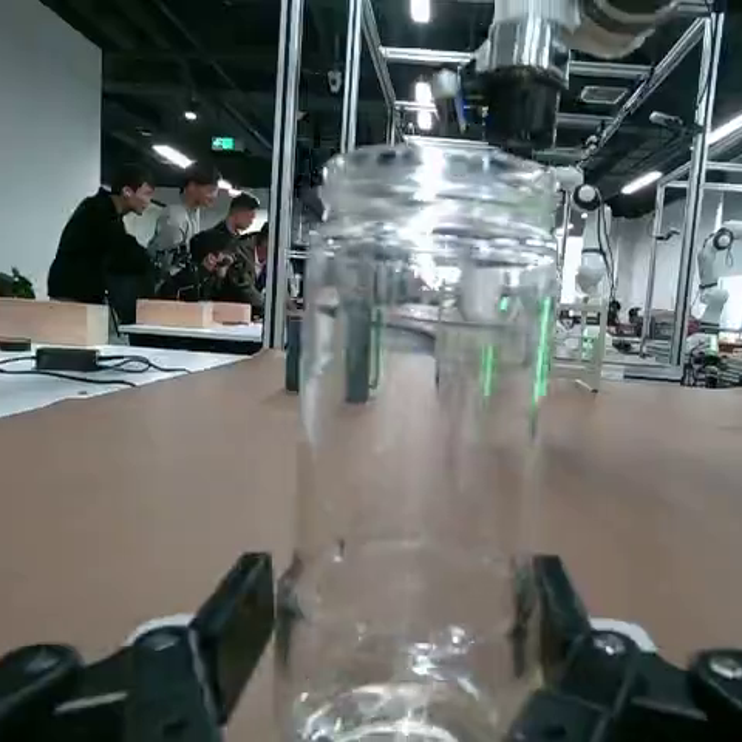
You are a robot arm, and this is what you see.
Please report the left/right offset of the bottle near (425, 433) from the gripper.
Right: 0.007 metres.
